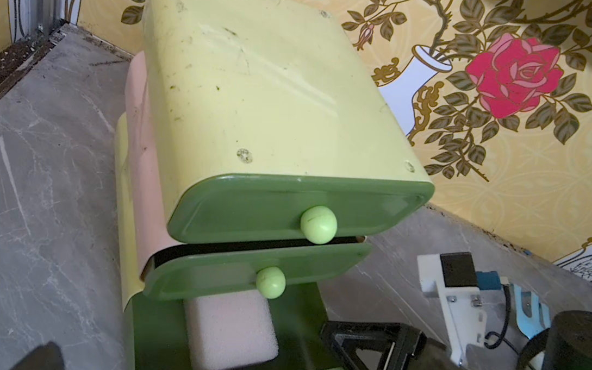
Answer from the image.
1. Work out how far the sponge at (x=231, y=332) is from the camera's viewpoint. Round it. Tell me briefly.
Close to 30 cm.
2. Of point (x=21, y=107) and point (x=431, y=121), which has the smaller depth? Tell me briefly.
It's point (x=21, y=107).
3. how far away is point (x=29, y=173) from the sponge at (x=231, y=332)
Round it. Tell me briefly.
roughly 26 cm
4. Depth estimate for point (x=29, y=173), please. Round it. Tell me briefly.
It's 35 cm away.
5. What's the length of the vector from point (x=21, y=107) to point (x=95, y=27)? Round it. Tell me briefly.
It comes to 20 cm.
